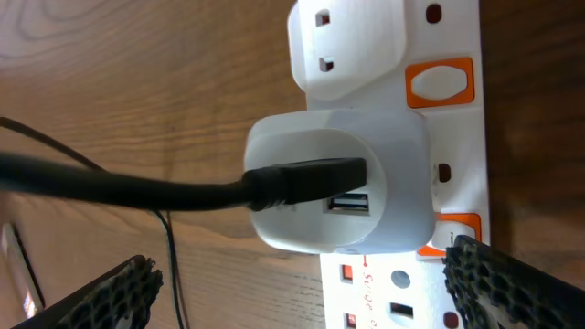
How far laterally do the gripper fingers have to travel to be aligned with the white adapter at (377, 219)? Right 24 mm
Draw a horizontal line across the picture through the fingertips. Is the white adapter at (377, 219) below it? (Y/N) N
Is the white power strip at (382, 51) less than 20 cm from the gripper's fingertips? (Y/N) Y
